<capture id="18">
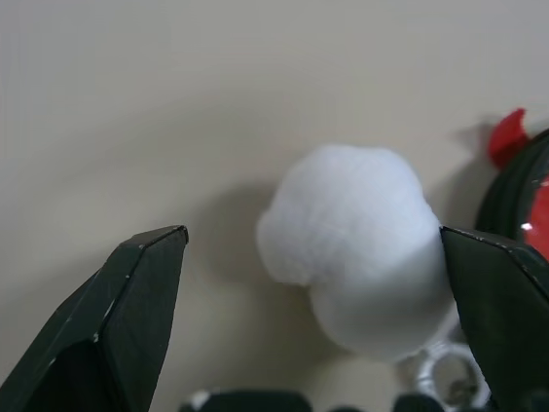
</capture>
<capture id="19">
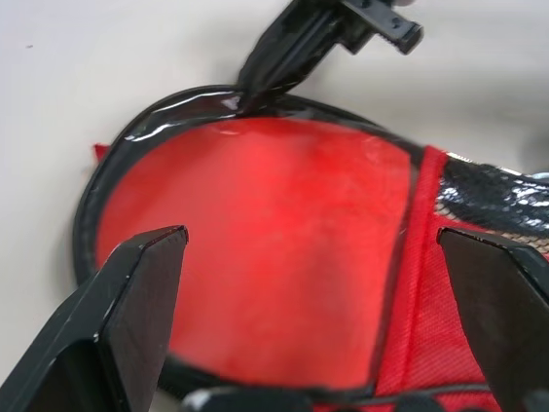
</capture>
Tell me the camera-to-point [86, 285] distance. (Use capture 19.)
6.8 centimeters
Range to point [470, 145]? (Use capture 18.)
15.3 centimeters
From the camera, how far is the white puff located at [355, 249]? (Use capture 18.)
9.1 centimeters
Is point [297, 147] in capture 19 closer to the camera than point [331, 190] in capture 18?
no
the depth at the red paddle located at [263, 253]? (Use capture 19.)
18.6 centimeters
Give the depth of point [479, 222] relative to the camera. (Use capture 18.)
13.9 centimeters
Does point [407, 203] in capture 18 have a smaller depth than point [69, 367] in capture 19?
no
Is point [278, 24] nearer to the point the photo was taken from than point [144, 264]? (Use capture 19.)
no
